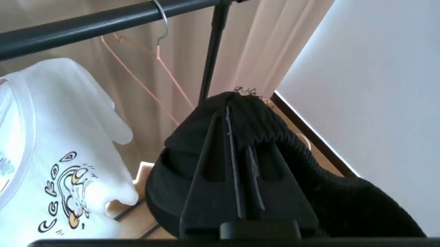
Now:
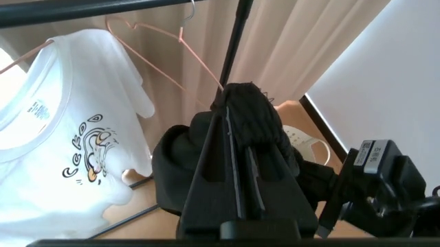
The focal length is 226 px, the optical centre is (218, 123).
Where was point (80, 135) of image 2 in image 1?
[53, 180]
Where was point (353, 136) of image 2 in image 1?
[327, 128]
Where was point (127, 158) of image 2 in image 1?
[108, 189]
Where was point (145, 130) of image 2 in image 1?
[123, 156]
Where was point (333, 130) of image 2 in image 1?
[307, 121]
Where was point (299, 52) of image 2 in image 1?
[266, 53]
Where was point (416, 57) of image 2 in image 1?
[369, 44]
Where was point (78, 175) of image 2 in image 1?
[57, 226]
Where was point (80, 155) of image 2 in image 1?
[56, 202]
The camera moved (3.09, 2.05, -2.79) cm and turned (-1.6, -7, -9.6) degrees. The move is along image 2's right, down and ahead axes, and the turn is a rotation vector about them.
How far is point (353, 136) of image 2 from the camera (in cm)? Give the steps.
Match in image 1: (327, 128)
Lens distortion: small
With the camera's turn undone = (327, 128) rotated by (1.6, 7, 9.6) degrees = (361, 144)
Shift in x = 361 - 353 = 8 px, too small to triangulate
Estimated depth ≈ 147.0 cm
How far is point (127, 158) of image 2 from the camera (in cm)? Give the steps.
Match in image 1: (108, 189)
Lens distortion: small
With the camera's turn undone = (108, 189) rotated by (1.6, 7, 9.6) degrees = (133, 163)
Shift in x = 133 - 127 = 6 px, too small to triangulate
Estimated depth ≈ 83.2 cm
